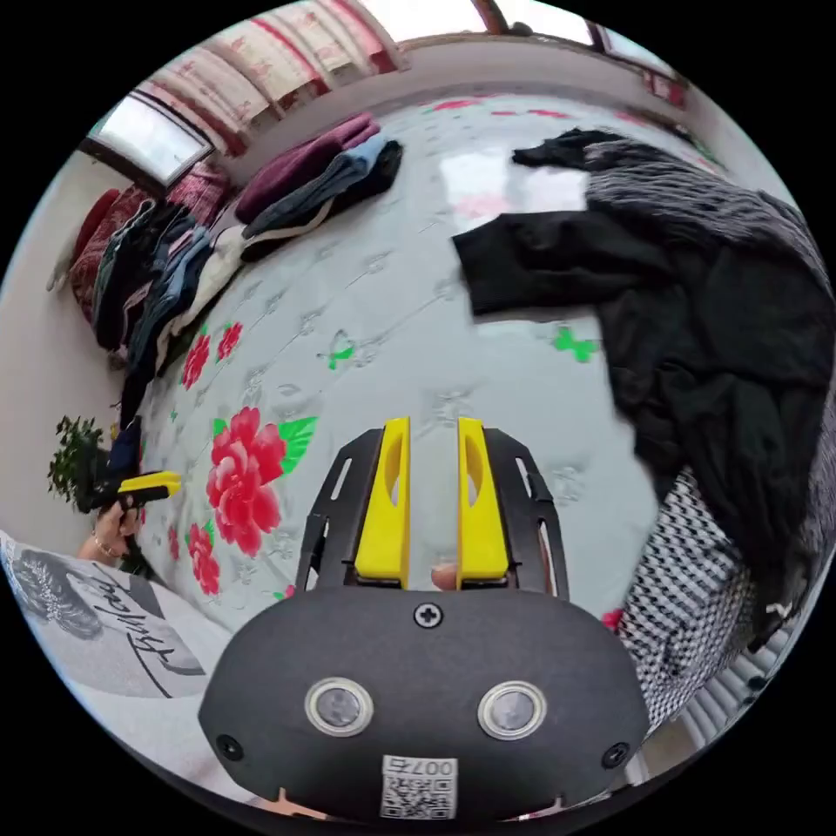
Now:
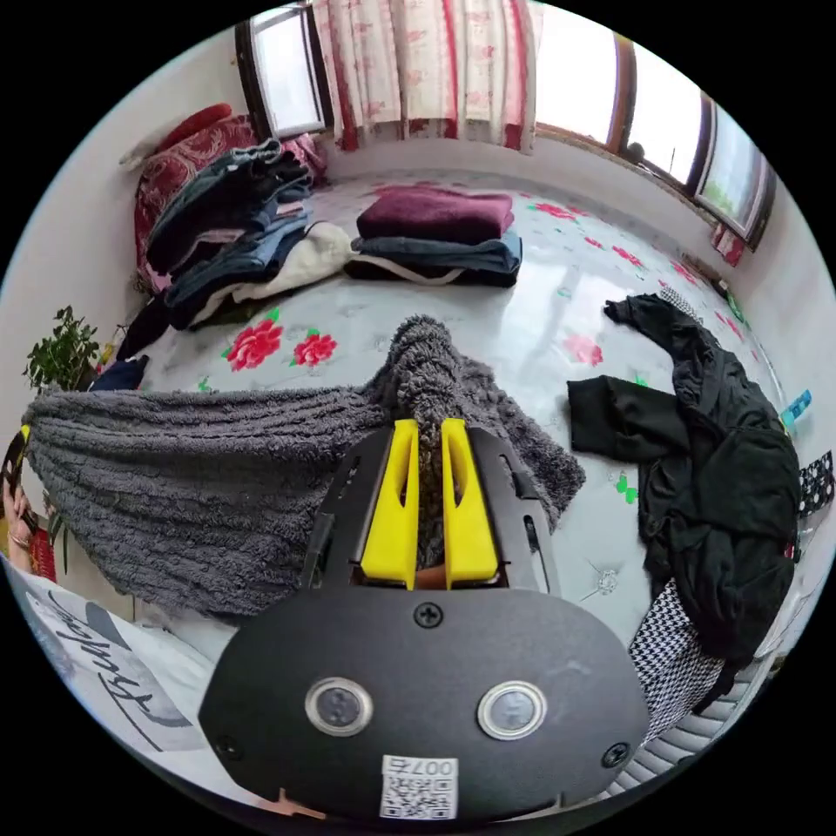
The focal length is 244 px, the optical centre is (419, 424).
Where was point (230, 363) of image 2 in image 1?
[184, 385]
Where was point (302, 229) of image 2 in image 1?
[207, 247]
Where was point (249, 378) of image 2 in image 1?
[196, 390]
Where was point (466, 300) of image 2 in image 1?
[347, 222]
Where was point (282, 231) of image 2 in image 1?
[183, 262]
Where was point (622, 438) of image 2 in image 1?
[548, 275]
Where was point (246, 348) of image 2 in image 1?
[192, 367]
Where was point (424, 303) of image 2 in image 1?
[310, 246]
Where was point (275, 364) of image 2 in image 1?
[208, 368]
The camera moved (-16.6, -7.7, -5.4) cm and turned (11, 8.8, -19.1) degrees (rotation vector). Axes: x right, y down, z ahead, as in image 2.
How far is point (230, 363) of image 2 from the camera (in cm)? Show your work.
Match in image 1: (184, 385)
Lens distortion: too large to triangulate
Depth by eye ≈ 41.3 cm
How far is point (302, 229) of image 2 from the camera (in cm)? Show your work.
Match in image 1: (207, 247)
Lens distortion: too large to triangulate
Depth by eye ≈ 49.1 cm
